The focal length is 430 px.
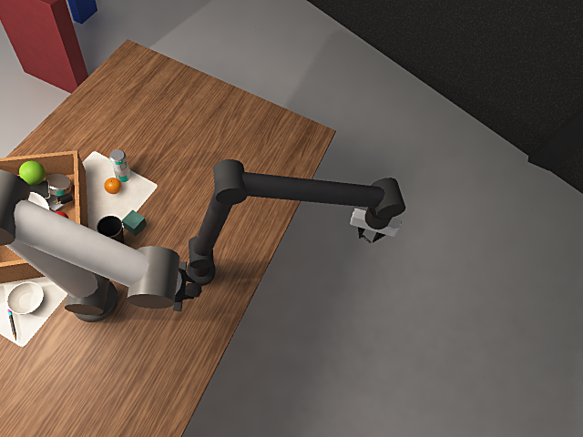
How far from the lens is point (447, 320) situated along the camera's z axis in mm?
2272

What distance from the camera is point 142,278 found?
0.94 meters

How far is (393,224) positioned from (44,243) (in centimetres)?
88.2

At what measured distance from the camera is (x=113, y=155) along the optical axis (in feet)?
4.71

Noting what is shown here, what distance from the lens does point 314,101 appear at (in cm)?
287.3

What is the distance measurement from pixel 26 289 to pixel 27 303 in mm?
44

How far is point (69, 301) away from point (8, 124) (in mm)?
1739

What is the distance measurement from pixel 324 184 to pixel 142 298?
49.8 centimetres

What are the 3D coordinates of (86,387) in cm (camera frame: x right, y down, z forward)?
(-59.1, 48.9, 120.0)

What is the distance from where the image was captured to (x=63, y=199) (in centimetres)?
140.3

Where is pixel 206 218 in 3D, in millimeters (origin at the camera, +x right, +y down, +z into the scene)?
(-221, 1, 1092)

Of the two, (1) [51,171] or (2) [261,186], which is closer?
(2) [261,186]

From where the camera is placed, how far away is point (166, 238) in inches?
57.75

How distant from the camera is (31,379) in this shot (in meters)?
1.18

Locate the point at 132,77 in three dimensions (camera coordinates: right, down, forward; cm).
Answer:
(-68.4, -60.6, 179.6)

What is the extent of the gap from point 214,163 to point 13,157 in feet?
2.26

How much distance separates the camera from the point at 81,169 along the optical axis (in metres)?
1.46

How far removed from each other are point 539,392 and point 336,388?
40.36 inches

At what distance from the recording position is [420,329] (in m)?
2.22
